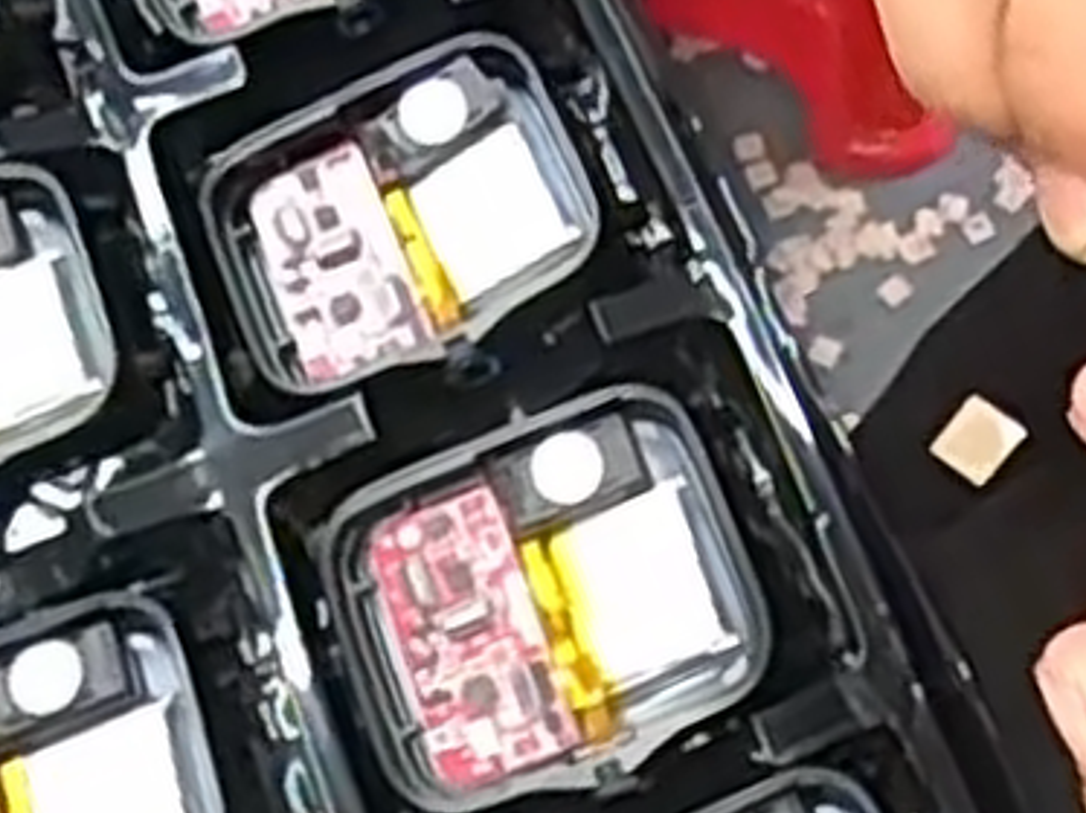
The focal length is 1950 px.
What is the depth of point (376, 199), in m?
0.220
